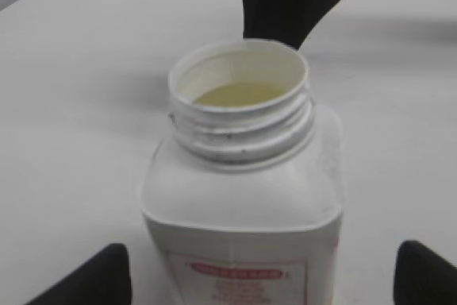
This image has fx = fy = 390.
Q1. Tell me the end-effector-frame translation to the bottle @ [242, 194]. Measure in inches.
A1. left: 0.2, up: 1.3, back: 0.5

